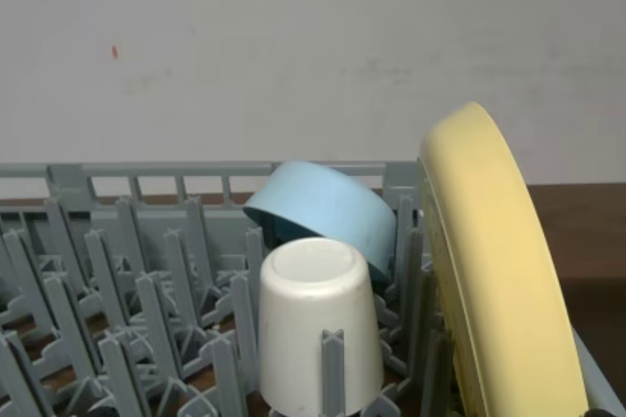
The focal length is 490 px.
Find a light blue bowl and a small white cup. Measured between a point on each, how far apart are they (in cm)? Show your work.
Light blue bowl: pixel (313, 202), depth ≈ 31.9 cm
Small white cup: pixel (316, 284), depth ≈ 24.3 cm
Offset in the image plane ≈ 5.0 cm
Depth offset = 31.9 - 24.3 = 7.6 cm
Distance = √(offset in the image plane² + depth offset²) = √(5.0² + 7.6²) = 9.1 cm
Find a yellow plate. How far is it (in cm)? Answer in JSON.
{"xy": [517, 366], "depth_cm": 12.5}
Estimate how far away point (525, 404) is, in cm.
12.4
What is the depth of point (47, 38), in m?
0.510
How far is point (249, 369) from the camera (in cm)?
30.8
